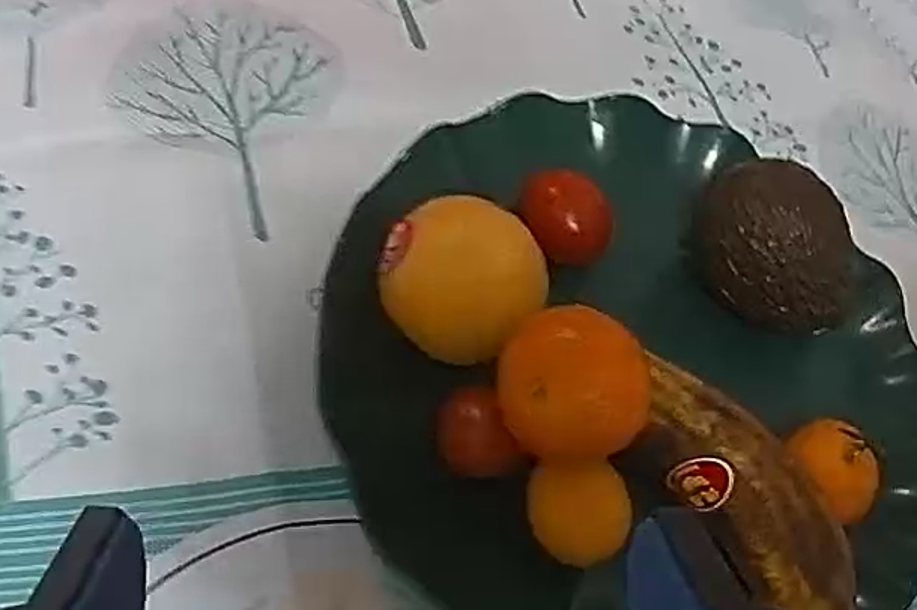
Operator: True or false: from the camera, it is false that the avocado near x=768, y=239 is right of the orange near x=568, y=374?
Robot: False
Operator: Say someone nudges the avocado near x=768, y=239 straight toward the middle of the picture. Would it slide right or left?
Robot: Left
